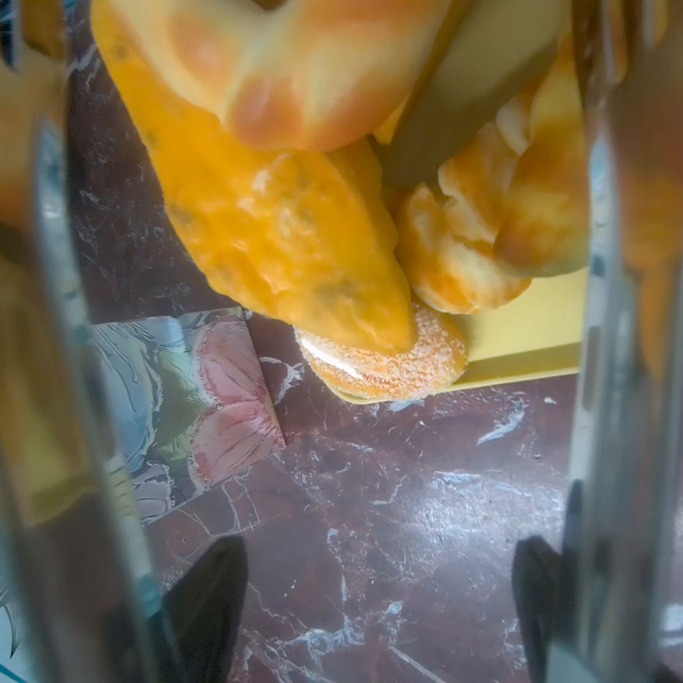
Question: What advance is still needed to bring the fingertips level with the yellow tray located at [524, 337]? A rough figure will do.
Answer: Around 11 cm

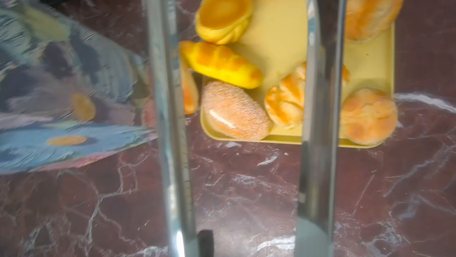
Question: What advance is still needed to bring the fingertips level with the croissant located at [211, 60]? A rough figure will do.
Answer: Around 22 cm

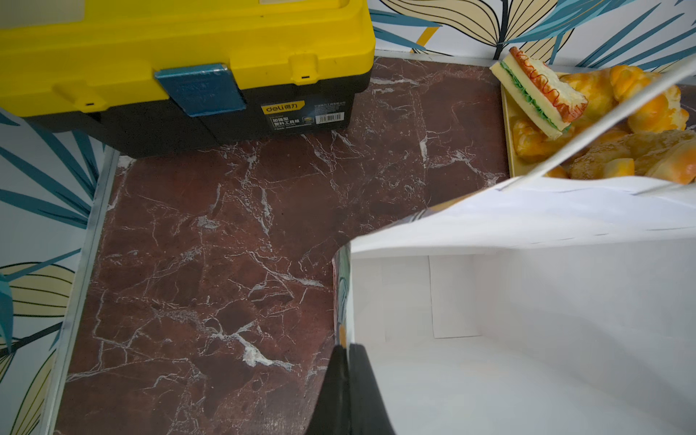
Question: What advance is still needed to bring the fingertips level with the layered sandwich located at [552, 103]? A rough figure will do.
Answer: Around 32 cm

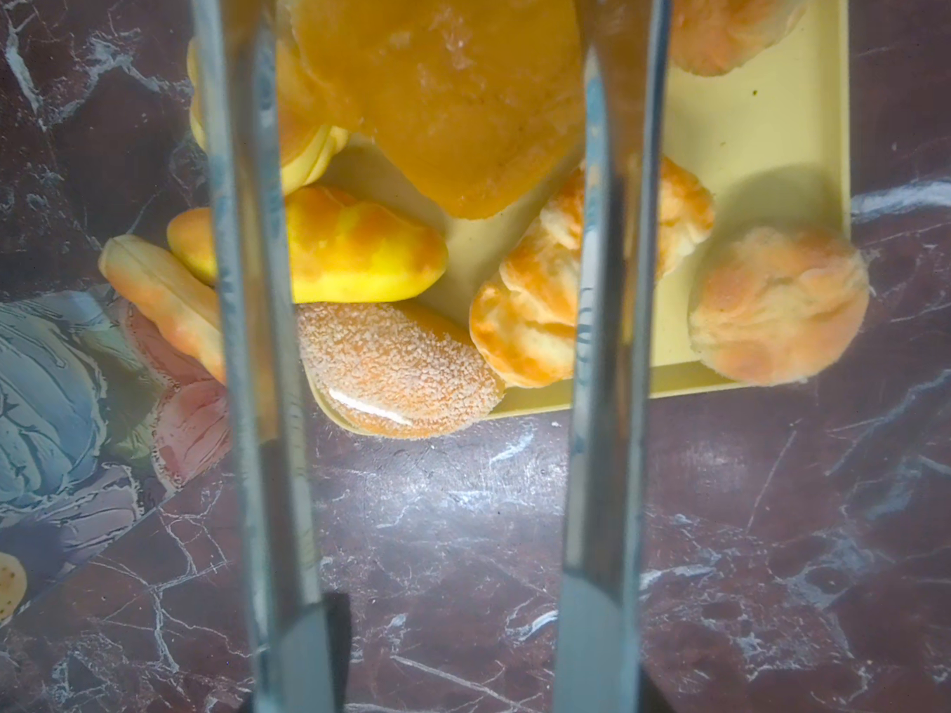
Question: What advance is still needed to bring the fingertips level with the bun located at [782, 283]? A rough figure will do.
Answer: Around 12 cm

